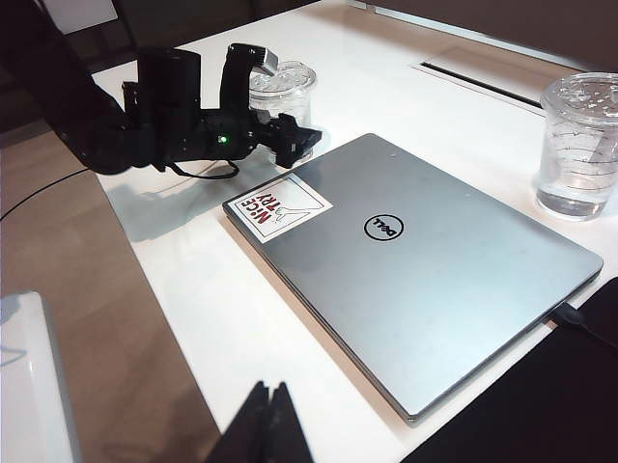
Prompt: The point at (105, 144) vs the point at (491, 392): is the first one nearer the camera?
Response: No

Prompt: I need to know which is nearer the camera, the point at (203, 120) or the point at (364, 106).
Response: The point at (203, 120) is the nearer one.

Prompt: How far from the camera would you say the point at (348, 23) is in inches?
Response: About 40.1 in.

Prompt: What's the camera's distance to the point at (334, 255) in inches?
Response: 17.2 in or so.

